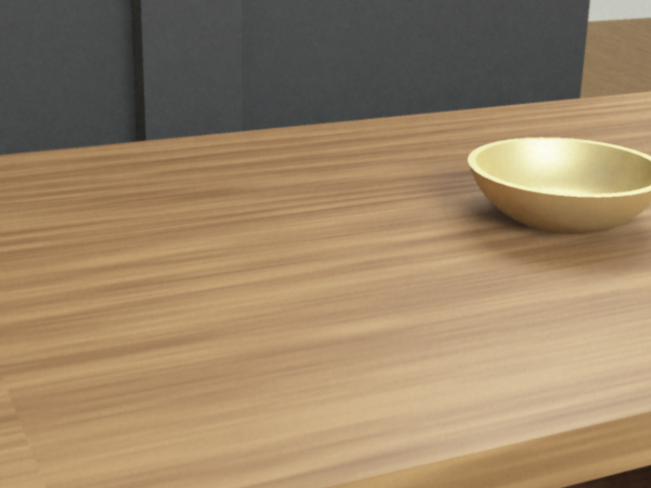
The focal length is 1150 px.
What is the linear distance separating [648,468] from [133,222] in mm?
316

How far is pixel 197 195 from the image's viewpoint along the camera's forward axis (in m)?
0.483

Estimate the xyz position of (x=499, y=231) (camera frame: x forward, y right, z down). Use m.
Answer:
(0.449, 0.068, -0.005)

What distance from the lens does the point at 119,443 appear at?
0.296 metres

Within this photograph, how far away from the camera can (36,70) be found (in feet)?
2.035

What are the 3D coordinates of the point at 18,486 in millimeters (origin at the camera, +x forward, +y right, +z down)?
(276, -74, 58)

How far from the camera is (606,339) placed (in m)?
0.360

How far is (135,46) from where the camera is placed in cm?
62.7

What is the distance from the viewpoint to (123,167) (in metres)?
0.517

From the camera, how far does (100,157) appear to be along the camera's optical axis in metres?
0.531

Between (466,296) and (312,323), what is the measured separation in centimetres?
5.7

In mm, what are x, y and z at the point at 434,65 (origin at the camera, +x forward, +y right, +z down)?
(708, 67, -110)

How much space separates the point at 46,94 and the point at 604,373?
0.390m

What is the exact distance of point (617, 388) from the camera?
0.330 m

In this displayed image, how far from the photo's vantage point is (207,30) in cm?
62.0
